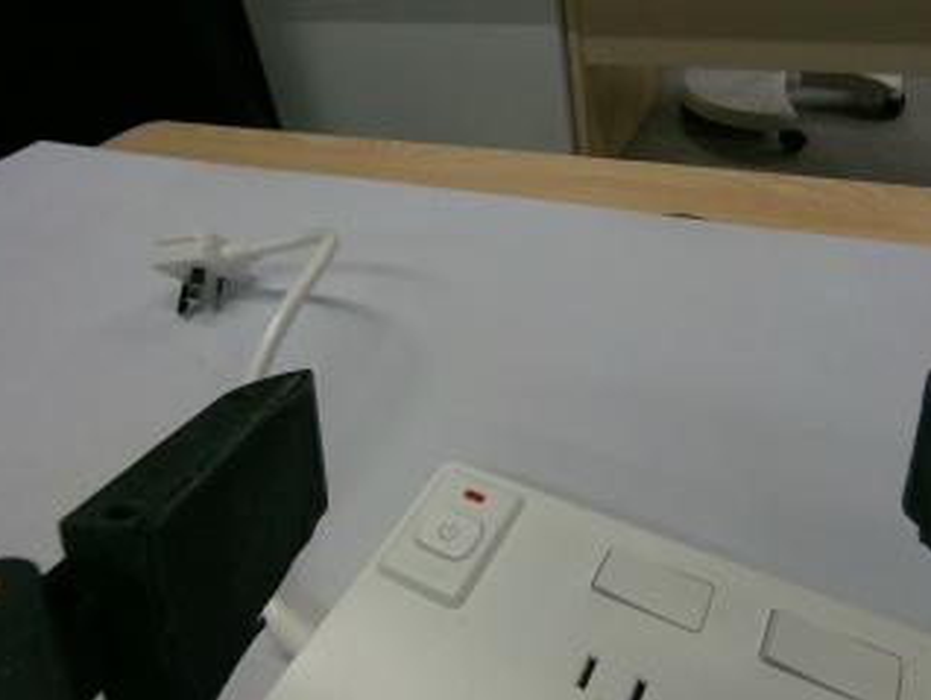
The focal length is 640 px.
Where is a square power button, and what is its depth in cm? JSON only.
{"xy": [437, 557], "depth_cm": 17.6}
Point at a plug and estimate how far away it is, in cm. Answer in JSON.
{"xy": [197, 256], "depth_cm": 30.4}
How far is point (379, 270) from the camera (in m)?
0.33
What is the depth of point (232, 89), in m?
1.30
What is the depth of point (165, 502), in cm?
6.1
